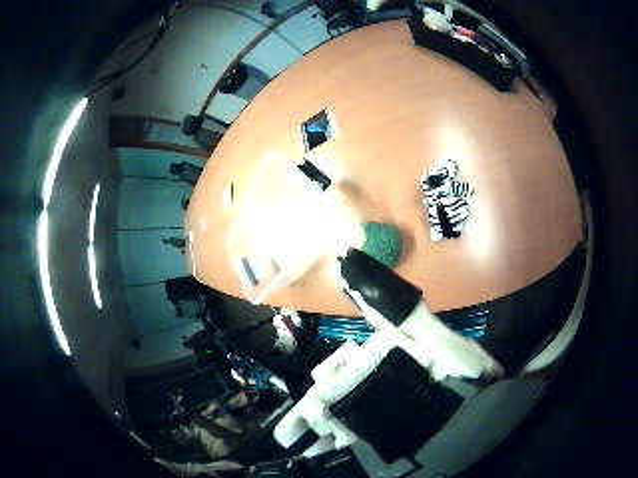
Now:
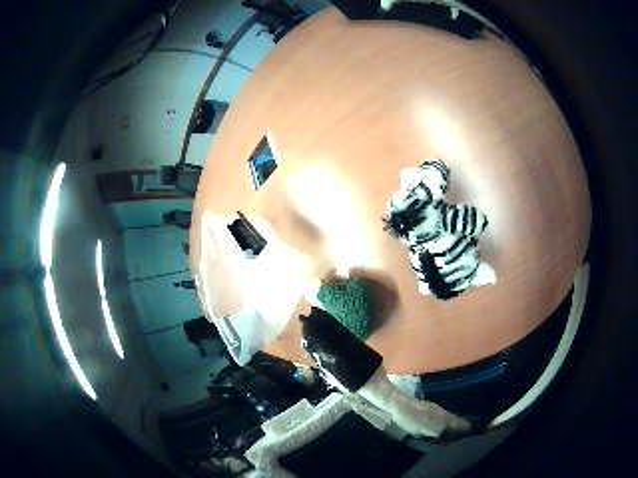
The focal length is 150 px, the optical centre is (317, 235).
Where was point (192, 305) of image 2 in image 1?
[179, 263]
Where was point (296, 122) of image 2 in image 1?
[358, 108]
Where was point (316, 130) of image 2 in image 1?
[375, 120]
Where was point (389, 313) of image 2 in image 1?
[406, 256]
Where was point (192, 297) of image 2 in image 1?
[180, 255]
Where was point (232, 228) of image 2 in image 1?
[302, 167]
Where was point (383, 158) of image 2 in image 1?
[420, 152]
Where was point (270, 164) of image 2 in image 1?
[326, 133]
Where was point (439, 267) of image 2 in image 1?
[448, 214]
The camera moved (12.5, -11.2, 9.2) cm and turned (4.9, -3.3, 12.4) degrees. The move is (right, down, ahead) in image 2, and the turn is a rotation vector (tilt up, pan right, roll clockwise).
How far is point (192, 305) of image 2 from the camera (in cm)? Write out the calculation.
Same point in image 1: (179, 263)
Lens distortion: too large to triangulate
Estimated depth: about 382.0 cm
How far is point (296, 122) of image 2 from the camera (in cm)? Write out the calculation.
Same point in image 1: (358, 108)
Lens distortion: too large to triangulate
Estimated depth: about 33.2 cm
